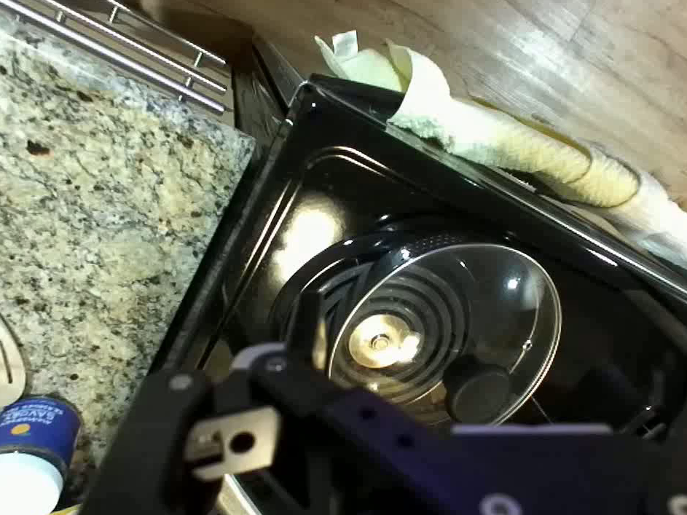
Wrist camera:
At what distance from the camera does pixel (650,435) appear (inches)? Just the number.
22.5
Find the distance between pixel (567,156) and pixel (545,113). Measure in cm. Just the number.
103.3
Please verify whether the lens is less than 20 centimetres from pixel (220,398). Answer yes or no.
yes
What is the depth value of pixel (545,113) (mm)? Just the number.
1420
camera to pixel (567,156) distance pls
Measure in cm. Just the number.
48.9
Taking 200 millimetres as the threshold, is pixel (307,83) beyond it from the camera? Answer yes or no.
yes
